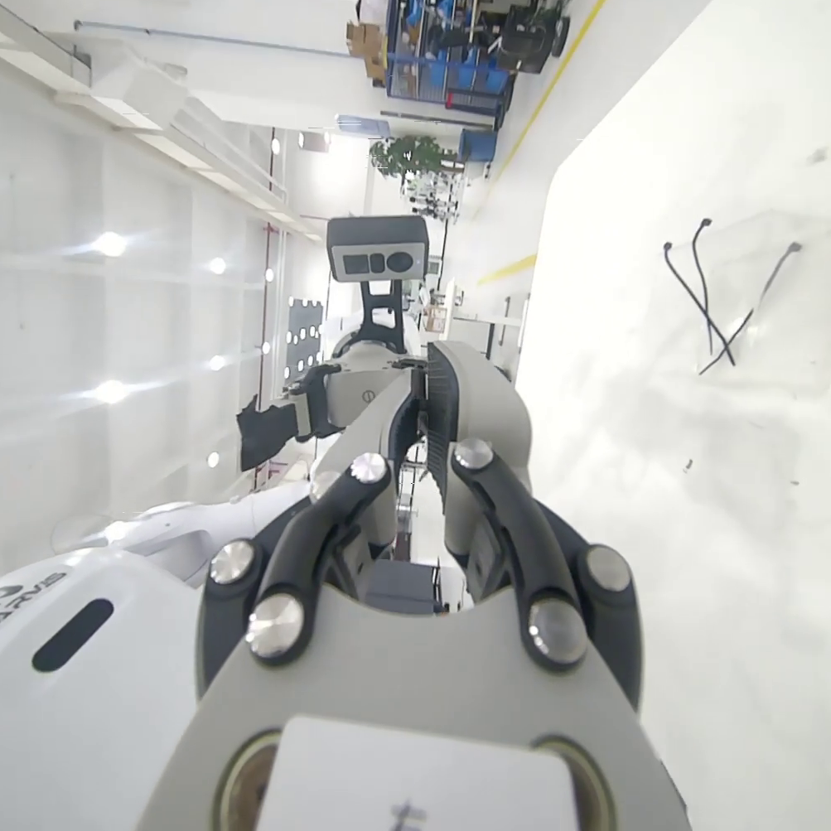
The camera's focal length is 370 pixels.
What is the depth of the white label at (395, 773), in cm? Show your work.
Actual size ~ 3.6 cm
Edges: (272, 773), (568, 773)
Size in the image = 568 - 272 = 296 px
Depth = focal length * actual size / size in the image = 370 * 3.6 / 296 = 4.5 cm
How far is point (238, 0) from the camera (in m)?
4.195
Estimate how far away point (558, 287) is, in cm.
57.9
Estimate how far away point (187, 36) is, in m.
4.241
